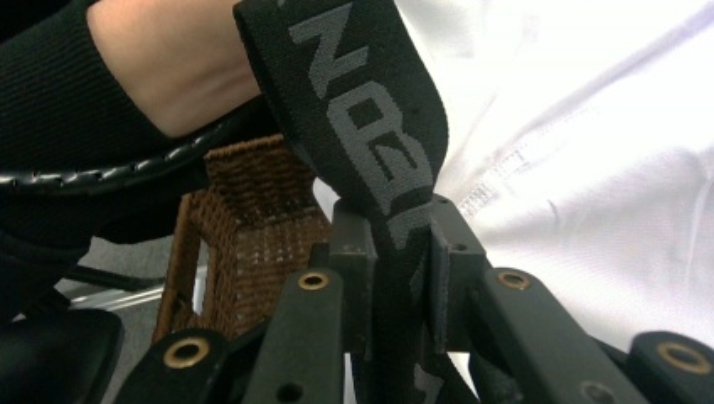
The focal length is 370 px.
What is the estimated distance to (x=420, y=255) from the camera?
0.083 meters

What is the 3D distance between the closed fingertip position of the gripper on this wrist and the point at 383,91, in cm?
4.5

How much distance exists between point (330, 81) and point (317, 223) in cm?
36.1

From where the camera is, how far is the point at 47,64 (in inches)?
5.56

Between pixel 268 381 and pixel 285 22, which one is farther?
pixel 285 22

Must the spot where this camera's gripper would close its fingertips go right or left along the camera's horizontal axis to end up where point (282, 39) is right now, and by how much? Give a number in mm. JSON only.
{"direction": "left", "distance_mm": 24}

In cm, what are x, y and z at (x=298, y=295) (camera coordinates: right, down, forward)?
(-1.0, 1.7, 6.6)

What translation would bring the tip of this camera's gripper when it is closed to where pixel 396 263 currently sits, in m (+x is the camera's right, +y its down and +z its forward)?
(0.000, 0.005, -0.031)

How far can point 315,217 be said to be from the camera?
44.0 cm

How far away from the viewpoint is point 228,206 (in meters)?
0.414

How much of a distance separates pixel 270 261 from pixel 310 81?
0.348 meters

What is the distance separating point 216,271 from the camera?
0.330 meters

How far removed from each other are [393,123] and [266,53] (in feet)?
0.101

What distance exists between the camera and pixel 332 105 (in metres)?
0.079

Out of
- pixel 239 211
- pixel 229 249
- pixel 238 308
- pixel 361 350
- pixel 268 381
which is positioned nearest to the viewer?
pixel 268 381

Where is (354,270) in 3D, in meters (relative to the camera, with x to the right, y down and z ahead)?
(0.000, 0.013, 0.073)

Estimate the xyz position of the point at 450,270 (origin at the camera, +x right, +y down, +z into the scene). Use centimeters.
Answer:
(2.0, 1.4, 7.5)

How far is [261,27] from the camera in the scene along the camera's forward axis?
7.4cm

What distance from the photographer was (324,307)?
6.2 centimetres

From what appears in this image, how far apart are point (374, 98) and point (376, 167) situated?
0.60 inches

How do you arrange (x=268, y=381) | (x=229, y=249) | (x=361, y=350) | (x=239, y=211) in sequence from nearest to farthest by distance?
(x=268, y=381)
(x=361, y=350)
(x=229, y=249)
(x=239, y=211)

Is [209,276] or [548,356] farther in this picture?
[209,276]

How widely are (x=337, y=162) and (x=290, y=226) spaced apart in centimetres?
36.7

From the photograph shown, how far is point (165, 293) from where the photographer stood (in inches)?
9.83

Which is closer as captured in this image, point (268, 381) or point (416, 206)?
point (268, 381)

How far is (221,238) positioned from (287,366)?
344 millimetres

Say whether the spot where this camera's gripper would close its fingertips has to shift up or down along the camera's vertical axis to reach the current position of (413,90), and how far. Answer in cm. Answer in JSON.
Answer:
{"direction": "up", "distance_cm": 3.4}
